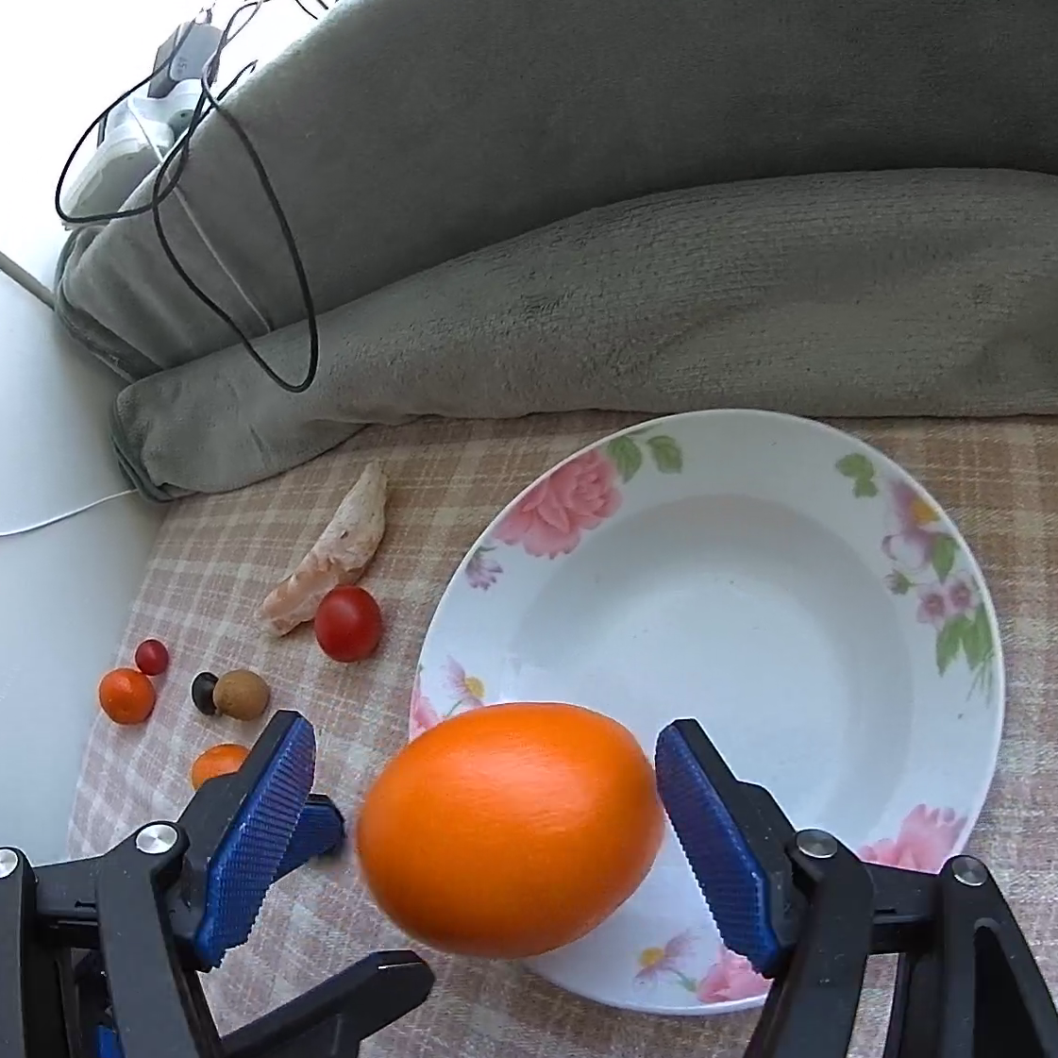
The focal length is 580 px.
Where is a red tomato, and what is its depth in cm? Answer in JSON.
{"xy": [345, 622], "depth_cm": 24.6}
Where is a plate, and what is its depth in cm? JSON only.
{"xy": [749, 576], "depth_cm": 17.6}
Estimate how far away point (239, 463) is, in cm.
38.2
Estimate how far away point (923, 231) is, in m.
0.122
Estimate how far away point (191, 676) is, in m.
0.335
